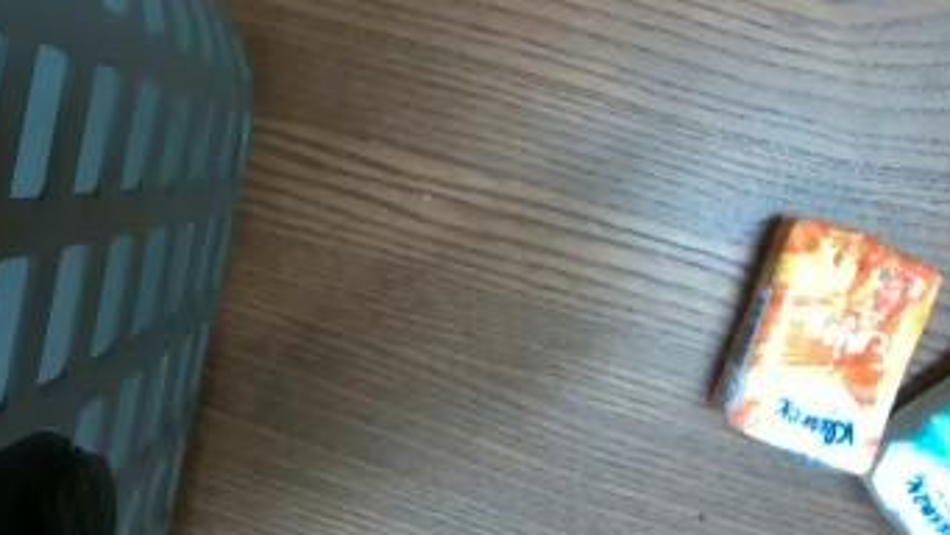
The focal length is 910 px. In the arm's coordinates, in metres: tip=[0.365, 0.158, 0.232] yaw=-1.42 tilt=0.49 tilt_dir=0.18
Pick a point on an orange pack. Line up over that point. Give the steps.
Orange pack: at (845, 293)
Spot straight below the gripper: (531, 286)
Gap right in the image ~ 0.106 m
Gap up in the image ~ 0.001 m
Image right, in the arm's axes = (cos(yaw), sin(yaw)) = (cos(-1.42), sin(-1.42)) = (0.150, -0.989)
Image up, in the arm's axes = (-sin(yaw), cos(yaw)) = (0.989, 0.150)
Move = gap right * image right + gap up * image up = 0.106 * (0.150, -0.989) + 0.001 * (0.989, 0.150) = (0.017, -0.105) m
Goal = tip + move = (0.365, 0.158) + (0.017, -0.105) = (0.382, 0.053) m
Distance to move = sqrt(0.017**2 + (-0.105)**2) = 0.106 m
Already lined up (within 0.02 m)? 0.106 >= 0.02, so no
